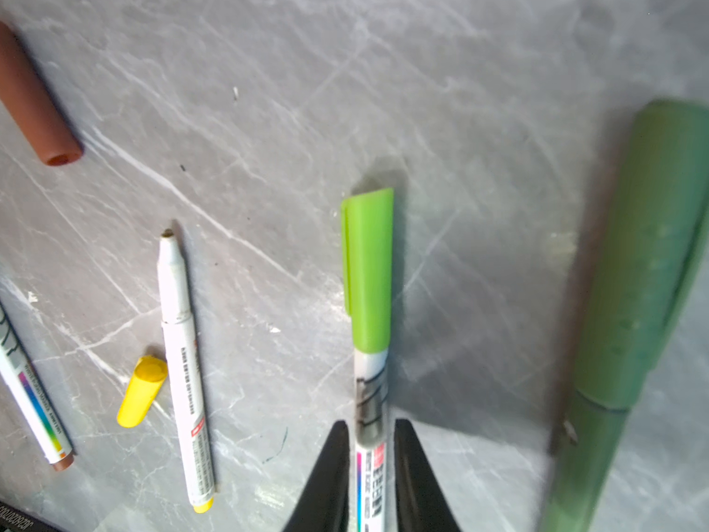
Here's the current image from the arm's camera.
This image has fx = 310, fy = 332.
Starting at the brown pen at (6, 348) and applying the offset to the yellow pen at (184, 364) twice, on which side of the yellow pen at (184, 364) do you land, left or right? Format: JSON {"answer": "right"}
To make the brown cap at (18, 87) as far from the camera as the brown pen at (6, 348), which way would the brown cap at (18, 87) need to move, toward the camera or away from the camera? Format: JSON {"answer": "away from the camera"}
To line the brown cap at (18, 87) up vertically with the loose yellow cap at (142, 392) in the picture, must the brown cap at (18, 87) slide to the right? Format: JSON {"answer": "yes"}
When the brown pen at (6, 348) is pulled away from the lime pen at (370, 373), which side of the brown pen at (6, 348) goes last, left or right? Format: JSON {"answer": "right"}
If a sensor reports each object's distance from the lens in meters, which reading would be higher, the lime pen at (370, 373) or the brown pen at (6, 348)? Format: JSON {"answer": "the brown pen"}
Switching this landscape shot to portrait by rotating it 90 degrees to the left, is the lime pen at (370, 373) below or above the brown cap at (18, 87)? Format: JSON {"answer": "above"}
